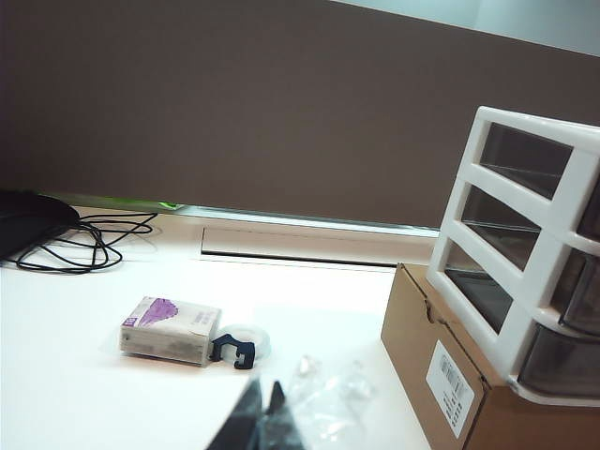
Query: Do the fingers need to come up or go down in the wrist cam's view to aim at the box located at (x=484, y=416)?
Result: Down
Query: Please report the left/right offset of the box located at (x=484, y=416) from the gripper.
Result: 120 mm to the right
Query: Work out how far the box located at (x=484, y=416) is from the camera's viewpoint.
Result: 273 mm
